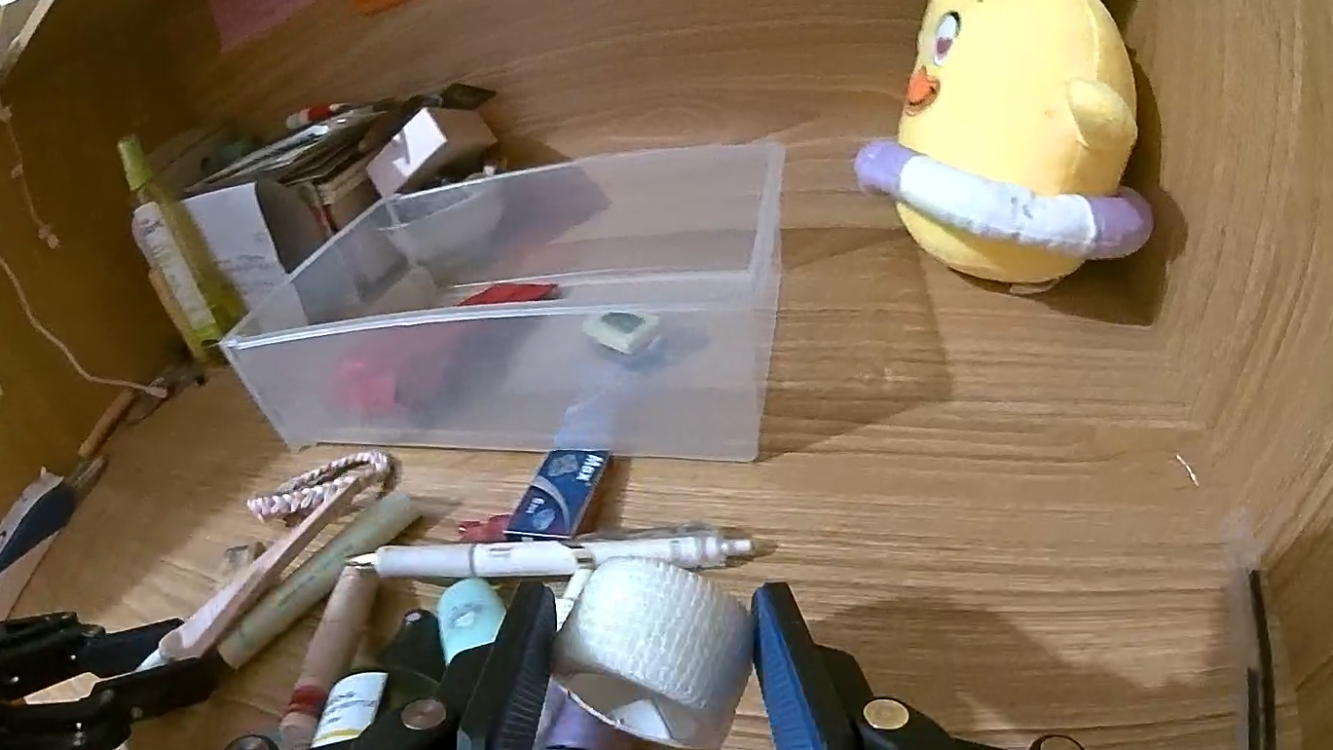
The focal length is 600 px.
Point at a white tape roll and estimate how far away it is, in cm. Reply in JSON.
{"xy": [656, 643], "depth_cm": 10.2}
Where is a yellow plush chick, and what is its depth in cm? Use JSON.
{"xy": [1024, 85], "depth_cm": 18.1}
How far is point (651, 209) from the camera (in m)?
0.314
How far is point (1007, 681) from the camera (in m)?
0.142
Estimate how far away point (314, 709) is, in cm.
14.4
